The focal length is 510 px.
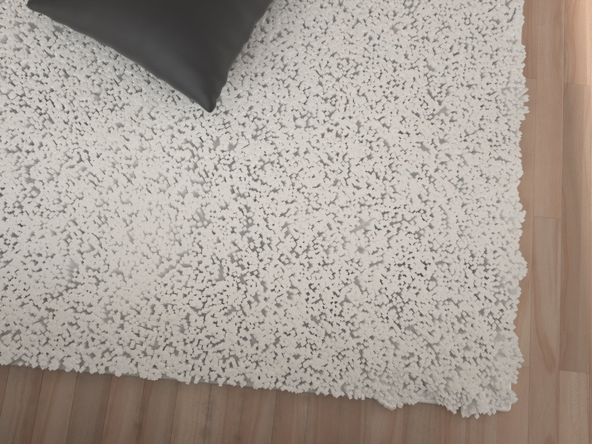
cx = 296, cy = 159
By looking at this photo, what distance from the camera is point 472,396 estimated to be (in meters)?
1.34

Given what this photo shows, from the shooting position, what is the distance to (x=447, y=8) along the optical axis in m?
1.52

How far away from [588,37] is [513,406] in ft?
3.64

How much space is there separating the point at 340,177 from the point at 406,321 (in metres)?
0.42

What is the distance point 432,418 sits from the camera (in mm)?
1353

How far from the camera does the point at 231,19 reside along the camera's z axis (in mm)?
1294

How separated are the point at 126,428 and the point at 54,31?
3.53 ft

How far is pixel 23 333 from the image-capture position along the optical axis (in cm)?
128

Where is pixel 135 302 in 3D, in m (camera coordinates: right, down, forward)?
(-0.41, 0.37, 1.32)

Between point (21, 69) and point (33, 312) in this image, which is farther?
point (21, 69)

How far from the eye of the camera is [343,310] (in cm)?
135

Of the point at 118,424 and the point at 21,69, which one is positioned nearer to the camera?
the point at 118,424

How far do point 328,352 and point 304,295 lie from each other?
16 centimetres

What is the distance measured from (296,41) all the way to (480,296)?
0.87 m

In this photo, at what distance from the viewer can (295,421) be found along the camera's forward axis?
4.35ft

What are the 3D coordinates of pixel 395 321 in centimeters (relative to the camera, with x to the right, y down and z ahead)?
(26, 43, 136)

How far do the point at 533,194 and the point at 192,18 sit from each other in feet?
3.52

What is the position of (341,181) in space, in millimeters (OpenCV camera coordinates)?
(126, 61, 1407)

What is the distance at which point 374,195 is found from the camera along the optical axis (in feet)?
4.62

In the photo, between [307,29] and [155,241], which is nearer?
[155,241]

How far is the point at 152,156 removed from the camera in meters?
1.39
